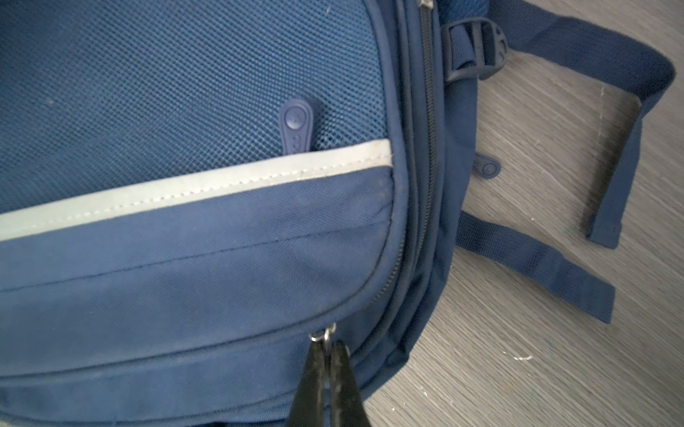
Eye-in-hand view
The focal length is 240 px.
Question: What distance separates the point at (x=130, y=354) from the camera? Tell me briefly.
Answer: It's 3.3in away.

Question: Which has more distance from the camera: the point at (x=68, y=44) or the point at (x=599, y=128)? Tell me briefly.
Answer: The point at (x=599, y=128), I'd say.

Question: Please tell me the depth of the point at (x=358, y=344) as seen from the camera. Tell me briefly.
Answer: It's 3.9in away.

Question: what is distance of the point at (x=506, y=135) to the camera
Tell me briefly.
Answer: 6.9in from the camera.

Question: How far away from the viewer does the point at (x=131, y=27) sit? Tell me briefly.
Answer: Somewhere near 3.5in.

